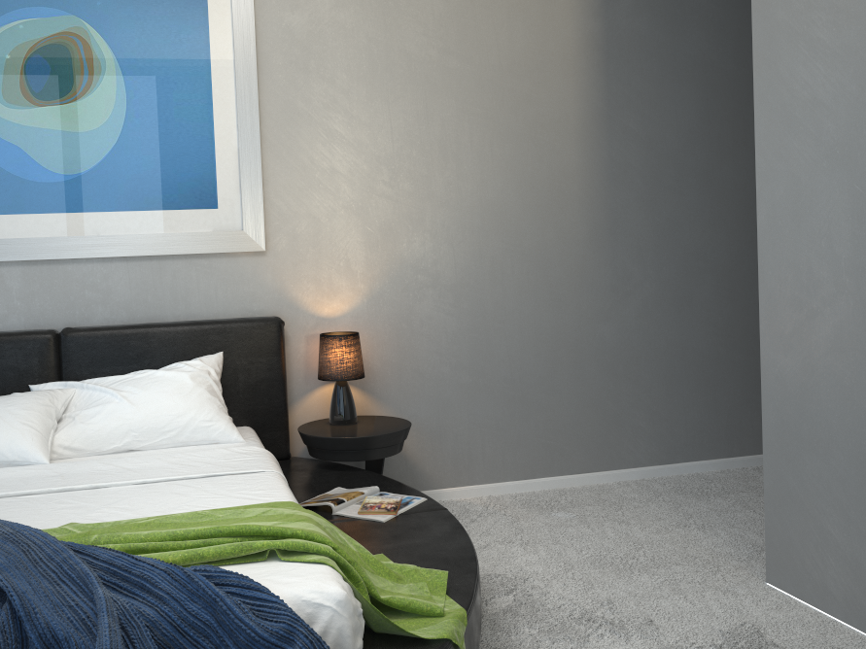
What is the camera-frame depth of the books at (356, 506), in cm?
310.4
